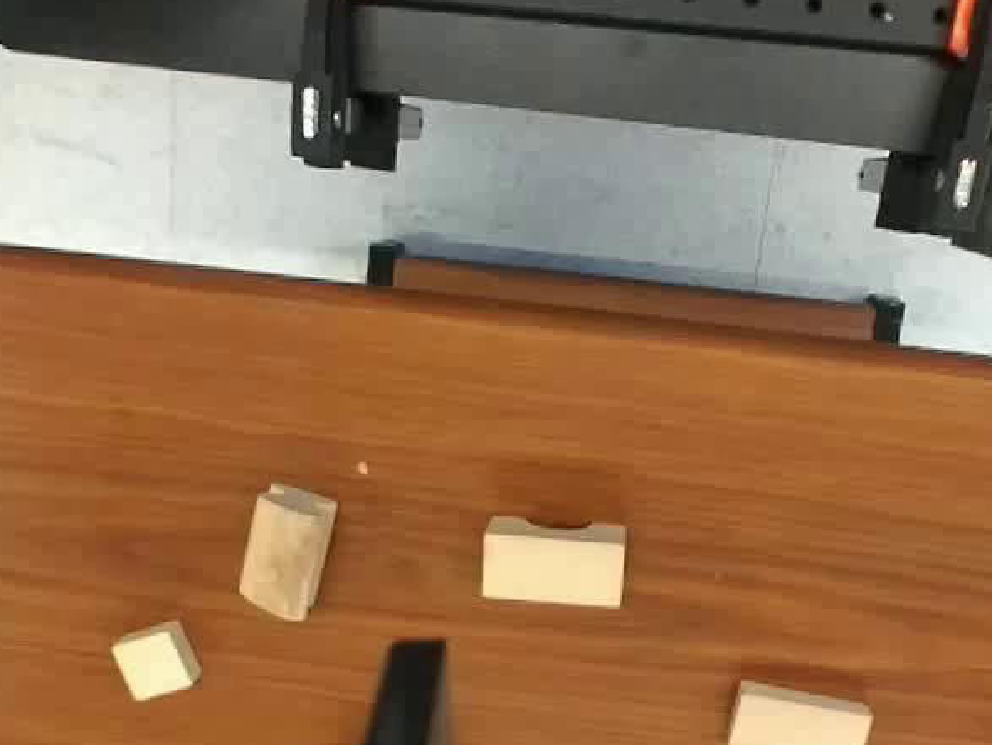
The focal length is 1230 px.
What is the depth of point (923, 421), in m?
0.530
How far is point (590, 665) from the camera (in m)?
0.582
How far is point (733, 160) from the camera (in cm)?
123.6
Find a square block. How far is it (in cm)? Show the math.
Location: (792, 723)
Opposite edges: (733, 713), (866, 739)
Size in the image = sqrt((866 - 733)^2 + (739 - 713)^2) = 136 px
Real size ≈ 6.2 cm
Depth = focal length * real size / size in the image = 1230 * 6.2 / 136 = 56.1 cm
